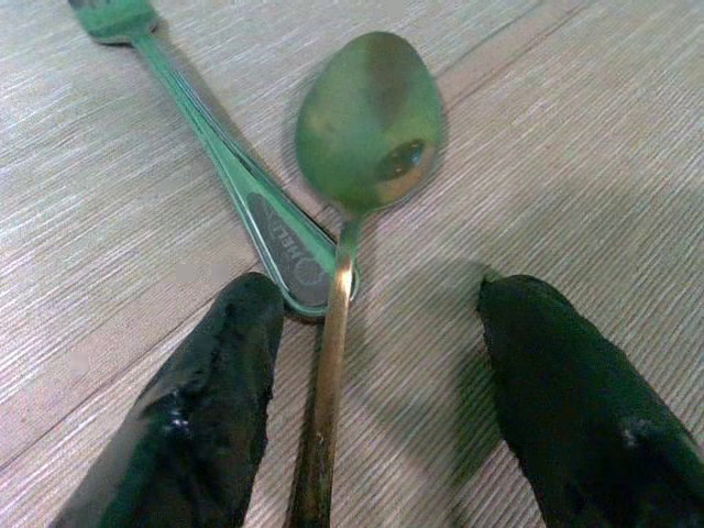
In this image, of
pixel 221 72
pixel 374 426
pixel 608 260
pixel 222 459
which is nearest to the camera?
pixel 222 459

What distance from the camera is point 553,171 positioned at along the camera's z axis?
13.0cm

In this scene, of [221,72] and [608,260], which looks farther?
[221,72]

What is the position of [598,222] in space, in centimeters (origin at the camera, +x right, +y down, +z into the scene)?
(6.7, -1.0, 12.2)

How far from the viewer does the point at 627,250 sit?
11.8 cm

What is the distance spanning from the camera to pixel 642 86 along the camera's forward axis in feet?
0.484

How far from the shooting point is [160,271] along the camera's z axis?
4.49 inches

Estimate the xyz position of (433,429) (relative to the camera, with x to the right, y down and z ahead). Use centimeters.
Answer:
(1.7, 3.7, 9.5)

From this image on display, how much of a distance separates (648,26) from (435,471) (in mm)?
171

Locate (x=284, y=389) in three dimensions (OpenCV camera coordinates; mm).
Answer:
(-15, 29, 98)

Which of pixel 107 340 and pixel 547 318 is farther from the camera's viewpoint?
pixel 107 340

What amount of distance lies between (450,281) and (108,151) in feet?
0.350

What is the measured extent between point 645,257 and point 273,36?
13.6cm

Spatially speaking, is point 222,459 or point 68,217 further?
point 68,217

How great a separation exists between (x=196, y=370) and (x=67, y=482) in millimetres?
54

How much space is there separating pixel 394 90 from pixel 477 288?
5.5cm

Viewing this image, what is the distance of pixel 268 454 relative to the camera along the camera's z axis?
0.302 feet

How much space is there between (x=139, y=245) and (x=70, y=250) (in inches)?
0.71

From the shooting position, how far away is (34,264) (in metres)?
0.115

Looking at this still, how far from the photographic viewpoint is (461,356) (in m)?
0.103

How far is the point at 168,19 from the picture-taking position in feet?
0.529

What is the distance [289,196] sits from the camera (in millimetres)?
123

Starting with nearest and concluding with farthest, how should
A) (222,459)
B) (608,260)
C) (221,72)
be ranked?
(222,459) → (608,260) → (221,72)
